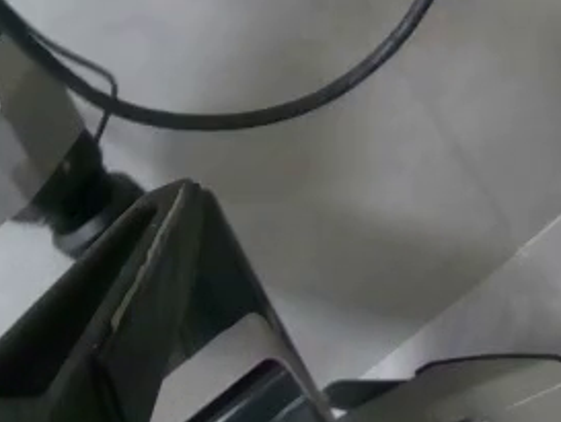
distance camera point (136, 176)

approximately 0.788 metres

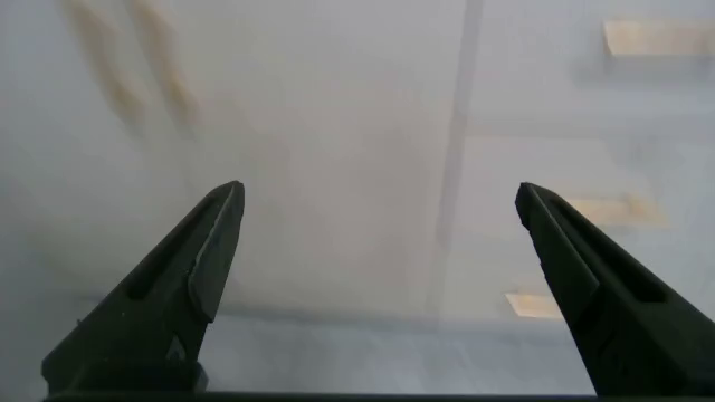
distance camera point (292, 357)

approximately 0.735 metres

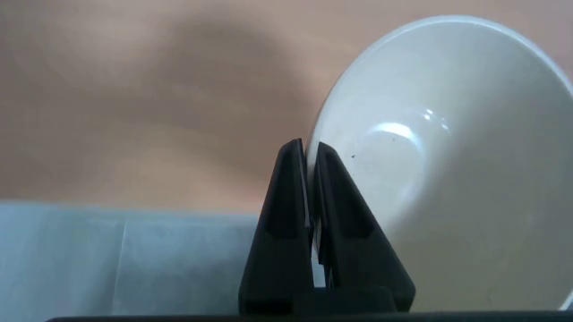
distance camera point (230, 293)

approximately 0.915 metres

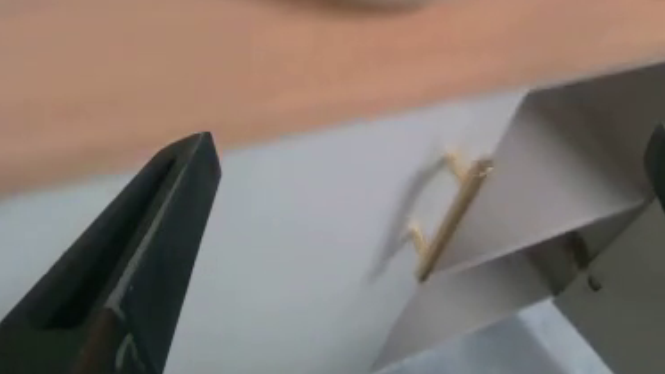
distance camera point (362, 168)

approximately 0.335 metres

